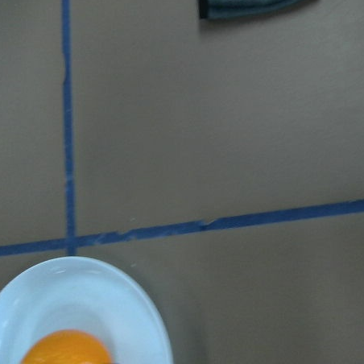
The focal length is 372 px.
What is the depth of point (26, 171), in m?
0.380
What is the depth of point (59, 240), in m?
0.358
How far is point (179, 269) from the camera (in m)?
0.328
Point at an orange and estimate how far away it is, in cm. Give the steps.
Location: (67, 350)
Endpoints: (32, 347), (106, 347)
Size in pixels = 106 − 32 = 74 px
Physical size ≈ 6.5 cm
Depth = focal length × physical size ÷ size in pixels = 372 × 6.5 ÷ 74 = 32.7 cm
